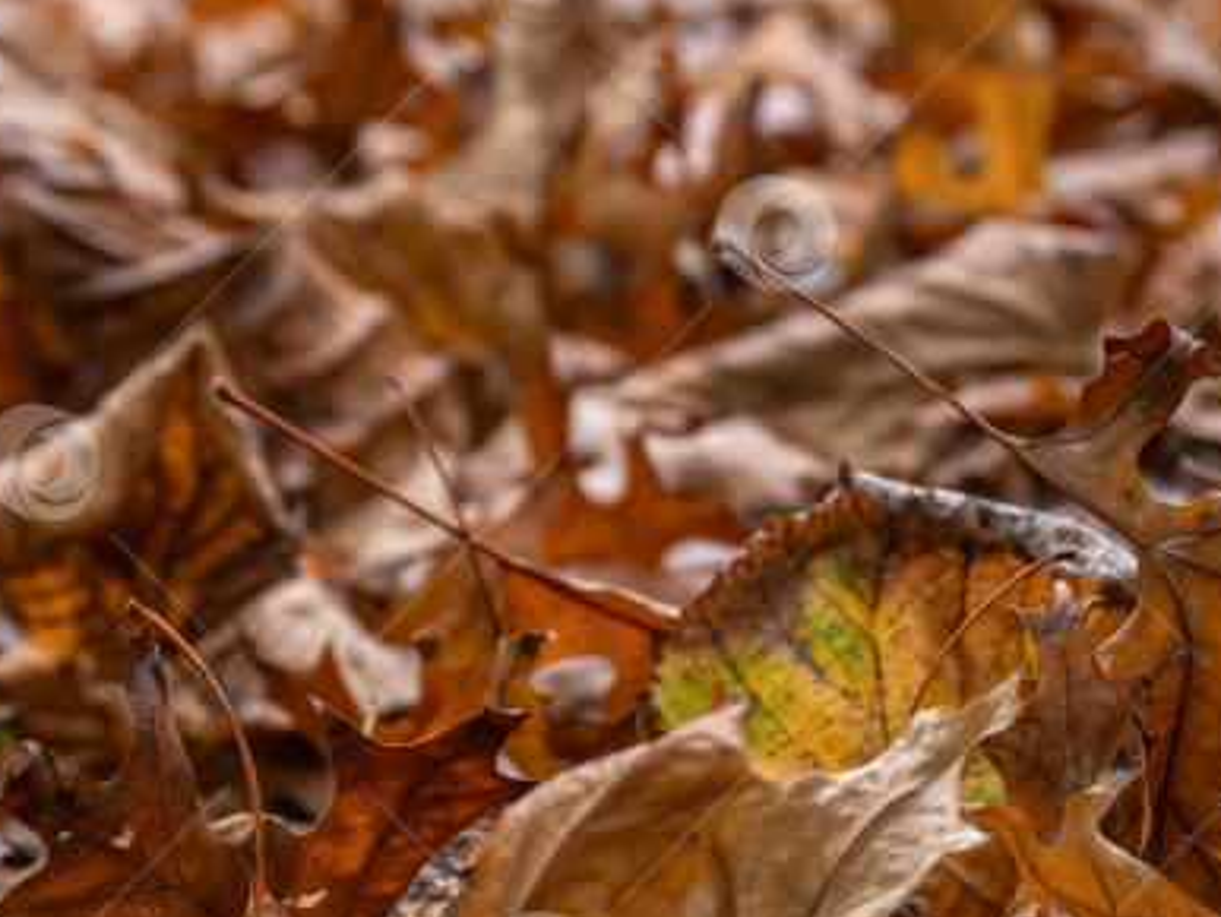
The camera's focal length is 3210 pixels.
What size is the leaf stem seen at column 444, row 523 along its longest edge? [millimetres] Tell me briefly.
It comes to about 76 millimeters.
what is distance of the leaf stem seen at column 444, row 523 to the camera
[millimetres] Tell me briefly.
450 millimeters or so.
